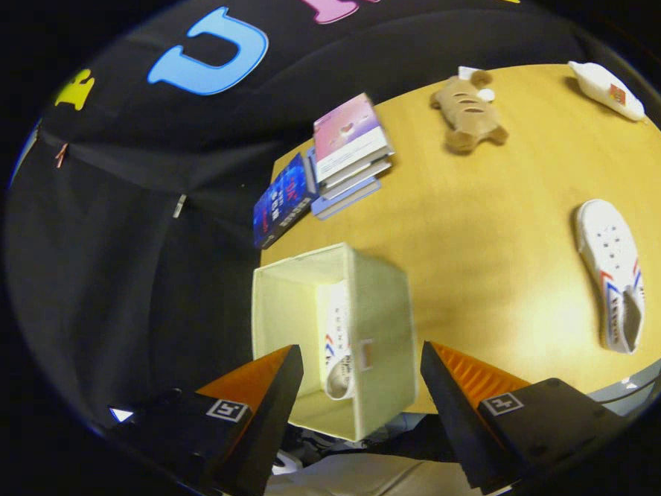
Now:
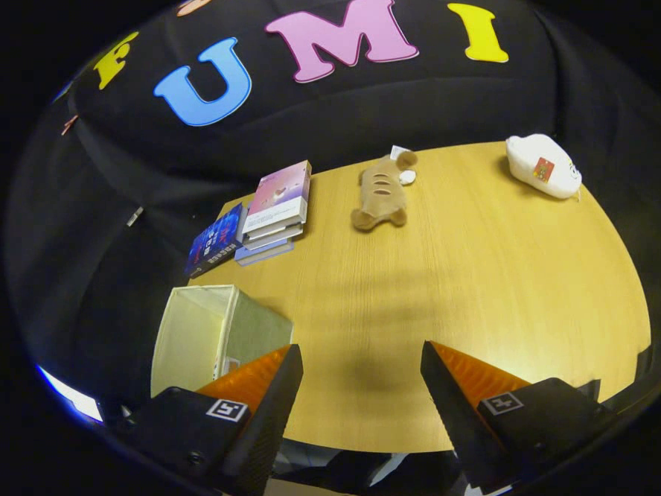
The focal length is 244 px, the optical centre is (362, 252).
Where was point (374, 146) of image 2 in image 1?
[424, 74]
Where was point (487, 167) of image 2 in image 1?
[559, 86]
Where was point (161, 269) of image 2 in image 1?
[229, 250]
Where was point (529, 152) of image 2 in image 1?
[596, 77]
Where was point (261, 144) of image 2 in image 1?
[300, 89]
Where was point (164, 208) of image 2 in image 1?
[208, 187]
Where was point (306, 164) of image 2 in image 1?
[364, 96]
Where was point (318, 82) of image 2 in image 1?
[344, 20]
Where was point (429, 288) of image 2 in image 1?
[558, 211]
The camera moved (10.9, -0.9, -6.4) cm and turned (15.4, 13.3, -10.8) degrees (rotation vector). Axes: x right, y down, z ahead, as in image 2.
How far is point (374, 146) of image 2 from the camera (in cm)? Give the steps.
Same point in image 1: (424, 74)
Lens distortion: too large to triangulate
Depth by eye ≈ 71.2 cm
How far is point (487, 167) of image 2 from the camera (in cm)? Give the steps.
Same point in image 1: (559, 86)
Lens distortion: too large to triangulate
Depth by eye ≈ 51.9 cm
